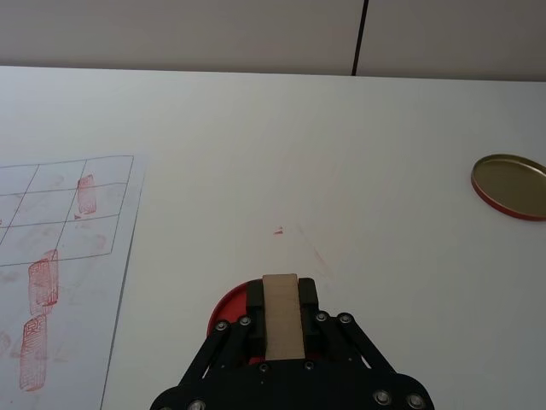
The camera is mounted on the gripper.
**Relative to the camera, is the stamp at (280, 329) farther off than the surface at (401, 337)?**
No

